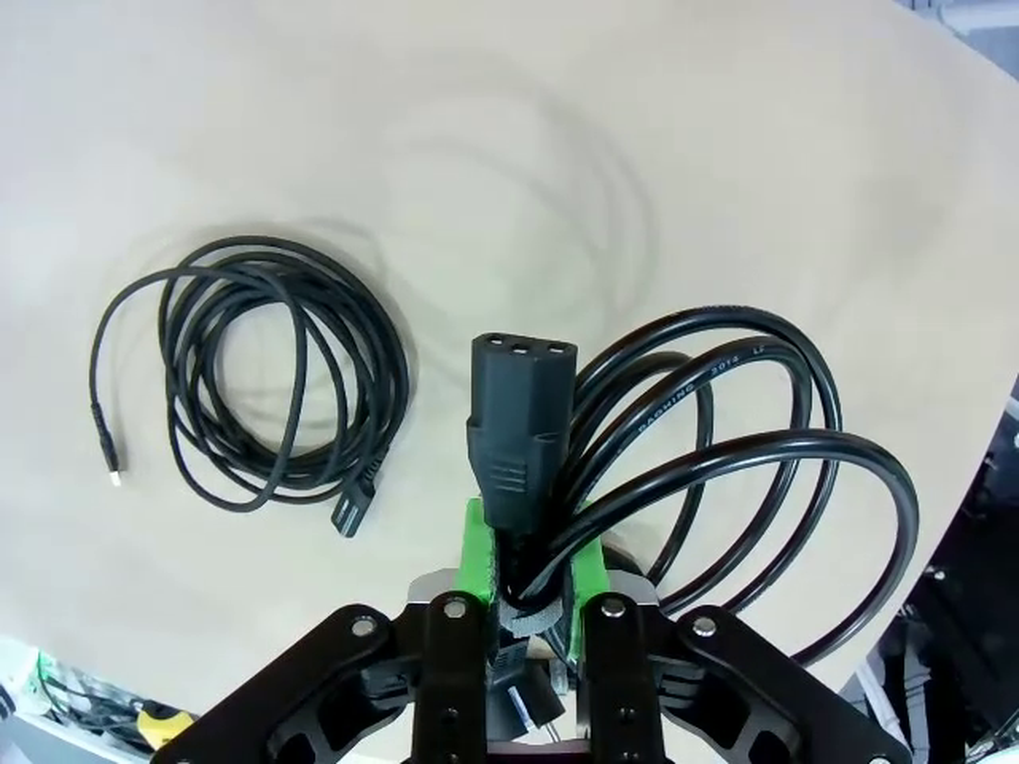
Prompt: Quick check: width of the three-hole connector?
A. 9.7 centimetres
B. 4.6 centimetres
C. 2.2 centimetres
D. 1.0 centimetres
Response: C

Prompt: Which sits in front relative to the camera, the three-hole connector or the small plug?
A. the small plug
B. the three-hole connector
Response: B

